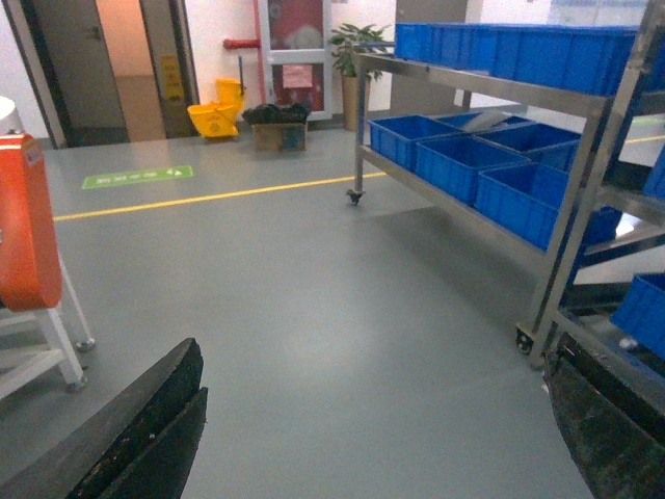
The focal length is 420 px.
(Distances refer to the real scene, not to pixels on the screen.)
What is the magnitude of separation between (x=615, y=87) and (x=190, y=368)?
1383 millimetres

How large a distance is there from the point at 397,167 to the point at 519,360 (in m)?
1.121

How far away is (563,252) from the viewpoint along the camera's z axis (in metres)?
1.296

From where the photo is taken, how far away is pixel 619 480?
3.17 inches

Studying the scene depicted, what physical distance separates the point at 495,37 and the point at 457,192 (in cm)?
59.3

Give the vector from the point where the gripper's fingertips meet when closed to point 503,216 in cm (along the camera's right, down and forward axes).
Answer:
(59.1, -18.2, 147.0)

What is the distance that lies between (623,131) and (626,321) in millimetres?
556

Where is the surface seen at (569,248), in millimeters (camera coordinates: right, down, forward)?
(671, -31, 1239)

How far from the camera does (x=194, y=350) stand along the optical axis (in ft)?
0.311

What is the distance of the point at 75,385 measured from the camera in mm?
1337

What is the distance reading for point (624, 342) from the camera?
4.014 ft

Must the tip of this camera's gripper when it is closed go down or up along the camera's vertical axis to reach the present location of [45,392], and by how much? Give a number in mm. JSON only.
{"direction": "down", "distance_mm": 405}

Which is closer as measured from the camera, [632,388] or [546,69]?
[632,388]

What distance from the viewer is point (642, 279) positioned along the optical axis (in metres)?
1.185

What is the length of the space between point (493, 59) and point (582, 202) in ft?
2.019

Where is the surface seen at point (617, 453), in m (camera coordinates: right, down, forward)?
(0.052, 0.037, 0.080)

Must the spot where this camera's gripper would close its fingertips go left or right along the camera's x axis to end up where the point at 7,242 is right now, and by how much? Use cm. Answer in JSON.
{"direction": "left", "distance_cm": 79.2}

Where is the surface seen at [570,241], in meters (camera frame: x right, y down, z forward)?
(0.670, -0.052, 1.231)

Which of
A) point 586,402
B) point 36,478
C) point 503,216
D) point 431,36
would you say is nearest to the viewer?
point 36,478

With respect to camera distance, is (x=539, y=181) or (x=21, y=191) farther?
(x=539, y=181)

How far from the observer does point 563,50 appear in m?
1.203

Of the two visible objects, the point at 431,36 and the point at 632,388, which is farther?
the point at 431,36

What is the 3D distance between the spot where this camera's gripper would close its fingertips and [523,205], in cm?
150.9

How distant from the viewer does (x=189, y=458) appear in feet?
0.314

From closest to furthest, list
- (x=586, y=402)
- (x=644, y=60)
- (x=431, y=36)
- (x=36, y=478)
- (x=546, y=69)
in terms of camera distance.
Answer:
(x=36, y=478)
(x=586, y=402)
(x=644, y=60)
(x=546, y=69)
(x=431, y=36)

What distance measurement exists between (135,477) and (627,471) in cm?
8.9

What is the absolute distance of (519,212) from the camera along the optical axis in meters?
1.490
